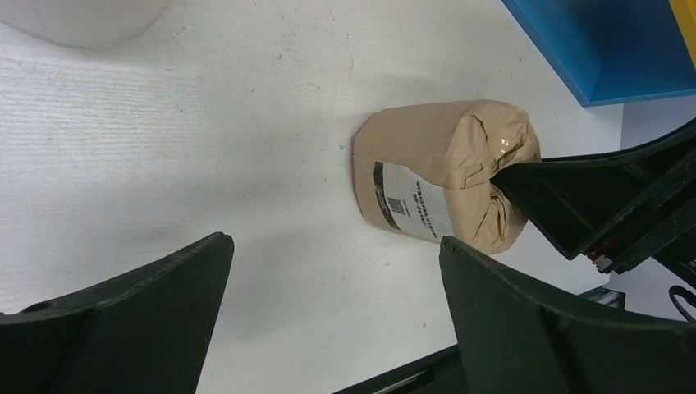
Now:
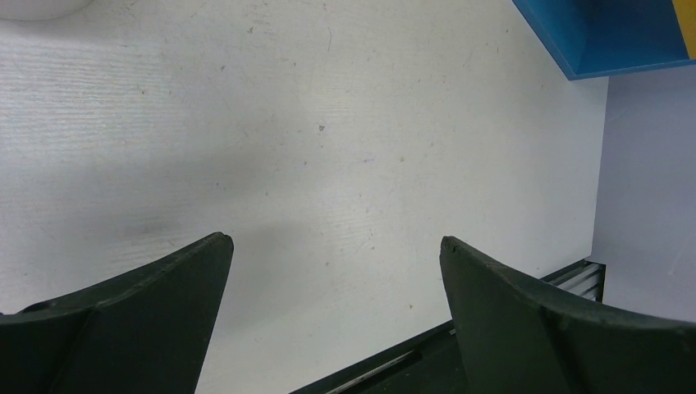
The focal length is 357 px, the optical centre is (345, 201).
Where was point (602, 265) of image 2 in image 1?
[622, 293]
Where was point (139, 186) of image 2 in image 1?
[172, 196]
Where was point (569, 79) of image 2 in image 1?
[582, 106]
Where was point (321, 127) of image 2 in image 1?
[341, 147]
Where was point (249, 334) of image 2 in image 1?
[266, 343]
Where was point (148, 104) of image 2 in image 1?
[185, 122]
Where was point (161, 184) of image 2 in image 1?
[192, 194]
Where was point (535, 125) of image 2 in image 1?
[549, 149]
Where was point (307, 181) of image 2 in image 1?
[326, 197]
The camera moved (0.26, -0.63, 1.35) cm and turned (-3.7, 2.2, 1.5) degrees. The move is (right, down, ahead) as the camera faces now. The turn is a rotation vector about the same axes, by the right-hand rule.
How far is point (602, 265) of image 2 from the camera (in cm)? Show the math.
In image 1: (622, 293)
Lens distortion: small
Corrected for the turn = (622, 293) rotated by (3.7, -2.2, -1.5) degrees = (599, 260)
Disparity in y = 260 - 265 = -5 px, too small to triangulate
Depth ≈ 67.8 cm
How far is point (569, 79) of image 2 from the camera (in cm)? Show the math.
In image 1: (582, 106)
Lens distortion: small
Corrected for the turn = (582, 106) rotated by (3.7, -2.2, -1.5) degrees = (564, 77)
Disparity in x = 564 - 569 = -5 px, too small to triangulate
Depth ≈ 51.2 cm
